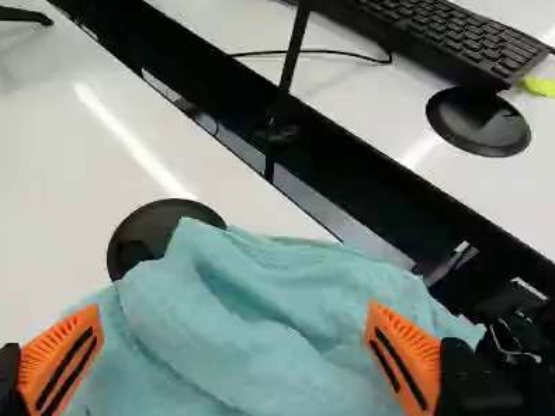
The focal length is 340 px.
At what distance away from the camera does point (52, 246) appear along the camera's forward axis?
0.223 m

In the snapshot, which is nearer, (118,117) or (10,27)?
(118,117)

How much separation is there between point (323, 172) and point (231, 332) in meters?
0.215

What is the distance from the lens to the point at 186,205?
25.6 cm

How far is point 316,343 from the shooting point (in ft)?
0.574

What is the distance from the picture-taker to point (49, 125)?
28.9 centimetres

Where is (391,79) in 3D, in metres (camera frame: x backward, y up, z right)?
(-0.363, 0.126, 0.110)

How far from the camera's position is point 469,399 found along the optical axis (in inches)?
4.15

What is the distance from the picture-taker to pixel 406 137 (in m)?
0.317

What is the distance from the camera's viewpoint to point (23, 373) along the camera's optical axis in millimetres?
107

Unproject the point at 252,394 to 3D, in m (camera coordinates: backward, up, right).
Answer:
(-0.148, -0.086, -0.012)

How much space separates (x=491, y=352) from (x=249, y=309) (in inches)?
33.65

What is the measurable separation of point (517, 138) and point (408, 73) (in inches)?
4.58

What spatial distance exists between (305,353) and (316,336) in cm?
2.3

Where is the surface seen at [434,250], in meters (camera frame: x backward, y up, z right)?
(-0.308, -0.038, 0.134)

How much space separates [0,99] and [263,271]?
316mm

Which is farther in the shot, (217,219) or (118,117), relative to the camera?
(118,117)

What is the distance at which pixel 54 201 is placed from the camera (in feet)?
0.803

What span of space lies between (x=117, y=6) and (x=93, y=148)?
27.6cm

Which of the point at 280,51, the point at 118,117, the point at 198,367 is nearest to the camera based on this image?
the point at 198,367

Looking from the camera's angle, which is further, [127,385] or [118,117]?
[118,117]

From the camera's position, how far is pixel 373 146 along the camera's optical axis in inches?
12.09

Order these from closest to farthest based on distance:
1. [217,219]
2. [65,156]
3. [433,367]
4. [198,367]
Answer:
[433,367] → [198,367] → [217,219] → [65,156]
